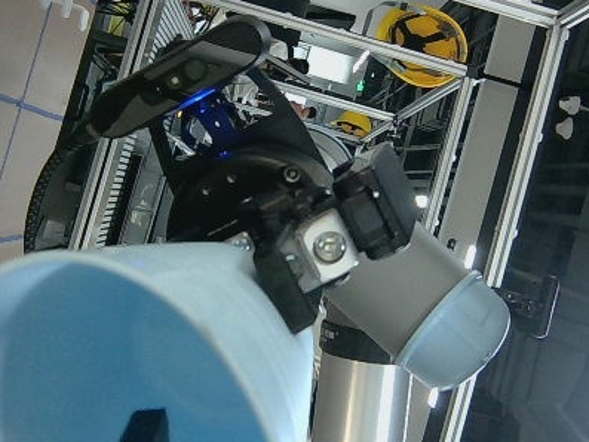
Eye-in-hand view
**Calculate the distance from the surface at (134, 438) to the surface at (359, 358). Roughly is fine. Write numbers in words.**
forty centimetres

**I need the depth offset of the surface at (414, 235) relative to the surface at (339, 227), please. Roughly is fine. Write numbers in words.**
twenty-one centimetres

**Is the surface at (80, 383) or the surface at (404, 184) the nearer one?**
the surface at (80, 383)

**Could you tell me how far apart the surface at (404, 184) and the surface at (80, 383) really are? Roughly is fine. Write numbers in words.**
twelve centimetres

